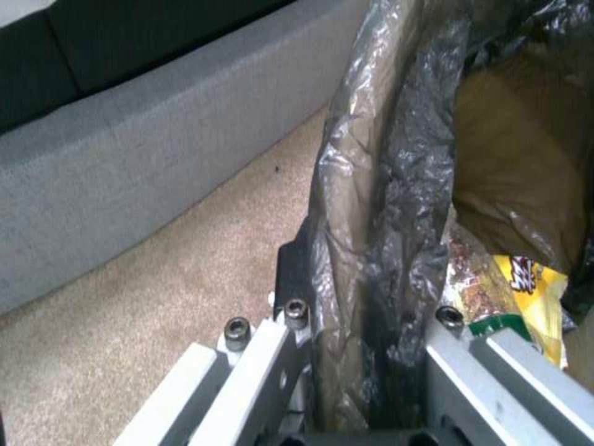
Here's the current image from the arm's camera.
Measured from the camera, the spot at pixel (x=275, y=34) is 16.8 inches away.
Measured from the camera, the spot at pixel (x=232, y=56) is 15.7 inches away.
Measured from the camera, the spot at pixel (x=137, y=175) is 15.2 inches away.
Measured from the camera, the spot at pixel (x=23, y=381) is 14.2 inches away.
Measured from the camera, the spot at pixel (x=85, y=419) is 13.9 inches away.
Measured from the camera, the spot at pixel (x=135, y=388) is 14.8 inches away.
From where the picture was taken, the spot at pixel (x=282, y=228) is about 19.8 inches away.
